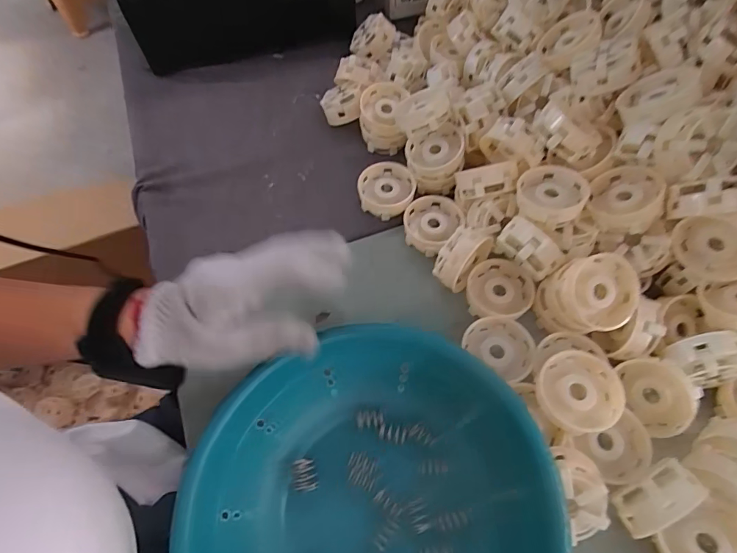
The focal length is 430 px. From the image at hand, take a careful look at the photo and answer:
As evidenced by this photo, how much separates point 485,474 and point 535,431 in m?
0.070

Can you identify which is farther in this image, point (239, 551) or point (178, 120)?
point (178, 120)

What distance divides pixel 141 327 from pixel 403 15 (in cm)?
68.0

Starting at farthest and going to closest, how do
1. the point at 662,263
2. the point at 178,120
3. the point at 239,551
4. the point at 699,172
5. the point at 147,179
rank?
the point at 178,120
the point at 147,179
the point at 662,263
the point at 699,172
the point at 239,551

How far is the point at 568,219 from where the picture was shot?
0.411 metres

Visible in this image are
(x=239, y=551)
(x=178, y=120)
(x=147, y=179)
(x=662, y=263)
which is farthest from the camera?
(x=178, y=120)

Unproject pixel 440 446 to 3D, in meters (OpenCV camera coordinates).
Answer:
(0.064, 0.151, 0.380)

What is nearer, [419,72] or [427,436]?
[427,436]

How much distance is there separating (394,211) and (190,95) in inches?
15.59

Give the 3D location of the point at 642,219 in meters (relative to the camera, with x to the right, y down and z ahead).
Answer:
(0.255, -0.053, 0.391)

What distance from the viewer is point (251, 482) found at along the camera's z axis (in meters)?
0.358

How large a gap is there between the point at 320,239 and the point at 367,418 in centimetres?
17.8

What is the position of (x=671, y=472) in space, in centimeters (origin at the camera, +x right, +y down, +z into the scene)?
(23.4, 15.1, 32.3)

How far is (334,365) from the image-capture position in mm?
380

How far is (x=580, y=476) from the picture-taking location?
0.326 metres

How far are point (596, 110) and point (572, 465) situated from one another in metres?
0.352

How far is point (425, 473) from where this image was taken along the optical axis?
1.223 feet

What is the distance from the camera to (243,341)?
0.304 m

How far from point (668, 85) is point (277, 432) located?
48.2cm

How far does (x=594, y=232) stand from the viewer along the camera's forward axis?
0.419 m

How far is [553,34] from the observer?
1.652ft

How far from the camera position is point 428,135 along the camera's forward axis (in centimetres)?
50.1
